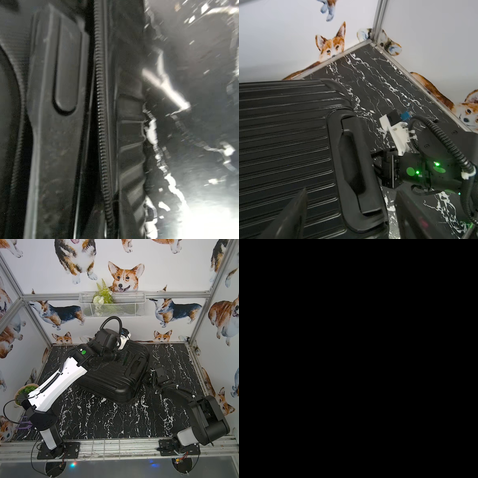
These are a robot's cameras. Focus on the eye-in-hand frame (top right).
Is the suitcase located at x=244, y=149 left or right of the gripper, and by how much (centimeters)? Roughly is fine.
Left by 18 centimeters
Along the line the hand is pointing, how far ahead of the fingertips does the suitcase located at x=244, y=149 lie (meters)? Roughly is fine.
0.12 meters
